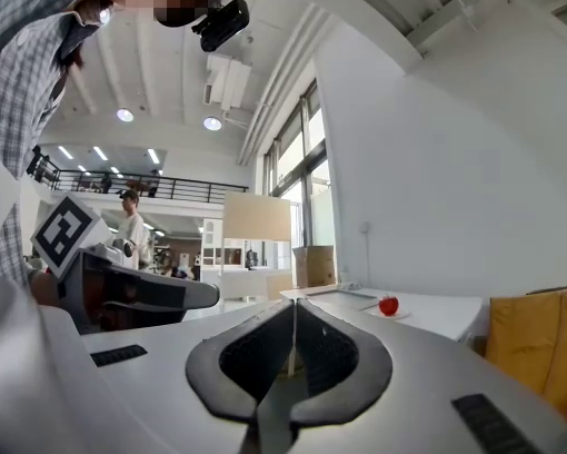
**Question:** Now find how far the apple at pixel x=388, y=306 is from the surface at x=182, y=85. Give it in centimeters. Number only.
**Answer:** 627.0

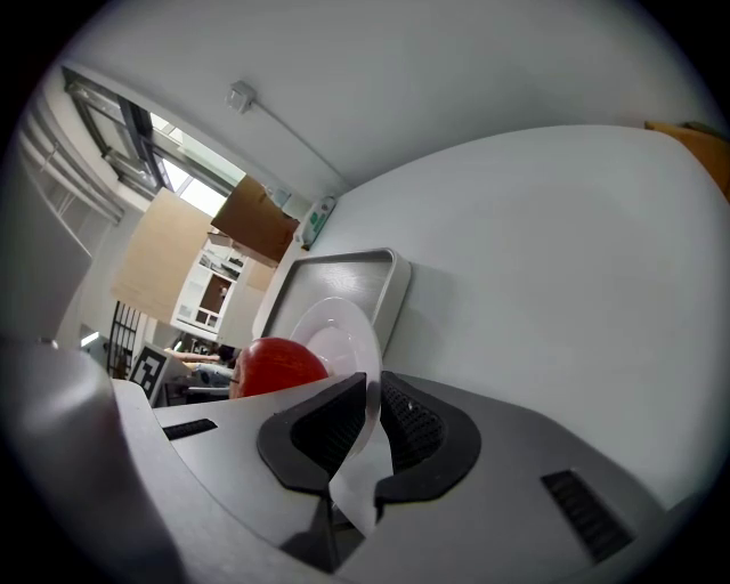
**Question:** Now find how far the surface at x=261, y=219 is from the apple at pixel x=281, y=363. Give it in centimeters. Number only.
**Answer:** 95.6

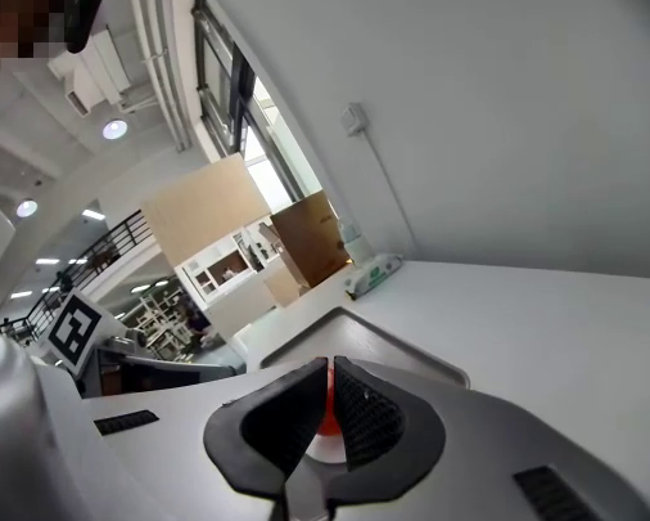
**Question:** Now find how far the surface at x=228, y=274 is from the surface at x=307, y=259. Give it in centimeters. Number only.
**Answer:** 301.2

